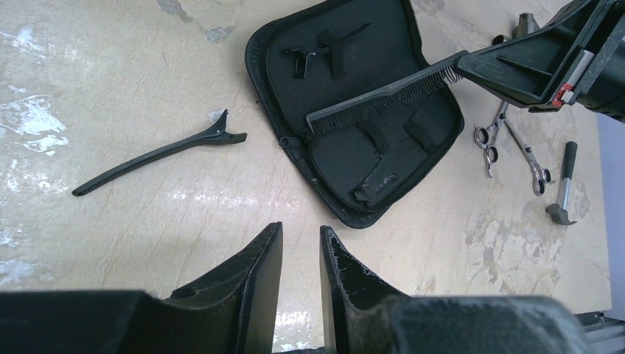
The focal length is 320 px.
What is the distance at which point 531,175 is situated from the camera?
491 mm

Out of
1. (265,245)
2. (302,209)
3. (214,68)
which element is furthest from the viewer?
(302,209)

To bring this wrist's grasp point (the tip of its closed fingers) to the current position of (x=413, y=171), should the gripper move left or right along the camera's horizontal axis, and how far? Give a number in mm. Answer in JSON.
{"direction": "right", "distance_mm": 107}

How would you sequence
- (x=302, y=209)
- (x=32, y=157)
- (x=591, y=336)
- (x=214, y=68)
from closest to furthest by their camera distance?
1. (x=32, y=157)
2. (x=214, y=68)
3. (x=302, y=209)
4. (x=591, y=336)

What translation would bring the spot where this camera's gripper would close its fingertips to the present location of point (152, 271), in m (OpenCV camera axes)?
(-0.104, 0.038, 0.066)

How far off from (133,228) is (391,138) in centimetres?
24.4

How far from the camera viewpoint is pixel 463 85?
423 mm

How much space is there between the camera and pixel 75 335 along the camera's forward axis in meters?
0.030

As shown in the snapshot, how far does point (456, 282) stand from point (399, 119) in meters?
0.205

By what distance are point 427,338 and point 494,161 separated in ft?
1.549

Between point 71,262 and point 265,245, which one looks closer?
point 265,245

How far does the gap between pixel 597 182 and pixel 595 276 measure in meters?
0.187

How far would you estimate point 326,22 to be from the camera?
28.0 cm

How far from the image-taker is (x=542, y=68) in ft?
0.921

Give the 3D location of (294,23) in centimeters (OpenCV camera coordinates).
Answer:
(-1.9, -12.8, 25.9)

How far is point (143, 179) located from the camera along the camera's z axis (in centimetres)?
21.6

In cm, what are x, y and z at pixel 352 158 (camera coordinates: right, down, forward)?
(3.3, -2.0, 29.9)

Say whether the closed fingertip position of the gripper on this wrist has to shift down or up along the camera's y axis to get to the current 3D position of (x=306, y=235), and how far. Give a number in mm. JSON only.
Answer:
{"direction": "down", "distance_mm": 25}

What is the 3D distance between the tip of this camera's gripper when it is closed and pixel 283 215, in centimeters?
12.2

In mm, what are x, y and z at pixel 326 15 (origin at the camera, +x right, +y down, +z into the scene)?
(8, -145, 279)

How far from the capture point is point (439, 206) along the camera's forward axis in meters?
0.372

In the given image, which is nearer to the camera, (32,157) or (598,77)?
(32,157)

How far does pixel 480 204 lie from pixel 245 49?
0.347 metres

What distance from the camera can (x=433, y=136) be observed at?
0.352m

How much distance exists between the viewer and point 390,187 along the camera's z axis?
312 millimetres

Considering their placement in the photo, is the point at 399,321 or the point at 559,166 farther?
the point at 559,166

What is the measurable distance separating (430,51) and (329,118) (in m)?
0.202
